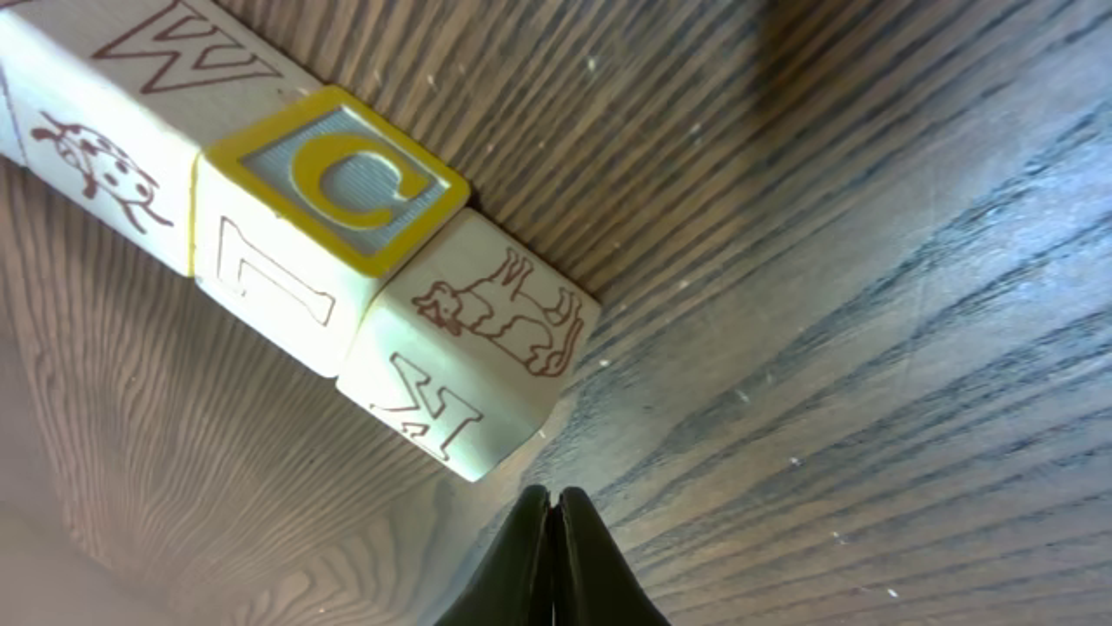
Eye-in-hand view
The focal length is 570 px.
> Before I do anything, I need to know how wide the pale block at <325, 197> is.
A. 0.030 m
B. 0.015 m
A.
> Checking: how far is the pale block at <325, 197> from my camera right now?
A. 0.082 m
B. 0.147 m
A.
